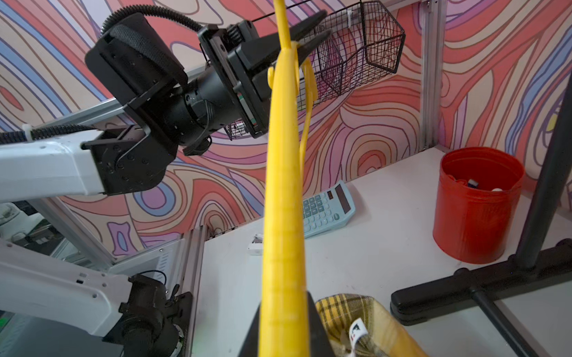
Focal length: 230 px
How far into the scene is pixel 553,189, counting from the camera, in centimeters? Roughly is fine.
About 27 cm.
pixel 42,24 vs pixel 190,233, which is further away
Pixel 190,233.
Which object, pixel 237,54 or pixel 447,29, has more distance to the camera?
Pixel 447,29.
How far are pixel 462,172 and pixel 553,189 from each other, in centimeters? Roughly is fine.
About 15 cm.
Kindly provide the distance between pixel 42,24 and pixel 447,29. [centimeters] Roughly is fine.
About 86 cm.
